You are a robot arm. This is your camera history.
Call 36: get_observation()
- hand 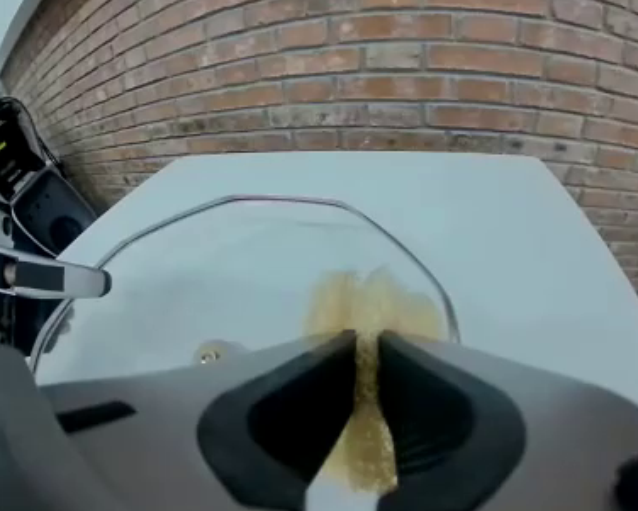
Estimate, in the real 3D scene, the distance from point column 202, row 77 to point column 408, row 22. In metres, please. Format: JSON {"answer_m": 0.525}
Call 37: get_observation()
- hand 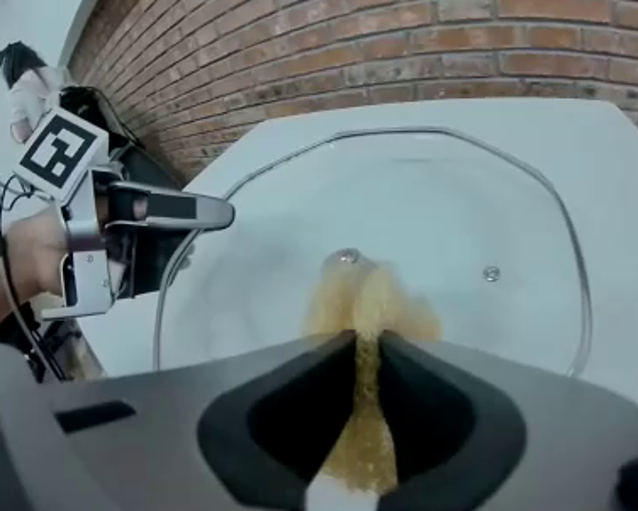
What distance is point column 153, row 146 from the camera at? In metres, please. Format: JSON {"answer_m": 1.364}
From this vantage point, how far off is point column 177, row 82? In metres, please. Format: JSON {"answer_m": 0.861}
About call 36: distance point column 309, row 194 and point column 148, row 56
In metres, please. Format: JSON {"answer_m": 0.705}
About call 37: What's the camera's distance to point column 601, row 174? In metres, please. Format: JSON {"answer_m": 0.178}
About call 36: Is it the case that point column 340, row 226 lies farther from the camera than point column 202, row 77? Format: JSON {"answer": false}
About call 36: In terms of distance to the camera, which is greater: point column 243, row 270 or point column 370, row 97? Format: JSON {"answer": "point column 370, row 97"}
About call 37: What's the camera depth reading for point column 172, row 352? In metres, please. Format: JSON {"answer_m": 0.274}
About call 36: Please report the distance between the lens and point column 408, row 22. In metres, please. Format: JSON {"answer_m": 0.337}
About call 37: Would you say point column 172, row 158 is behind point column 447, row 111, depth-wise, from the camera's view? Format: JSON {"answer": true}
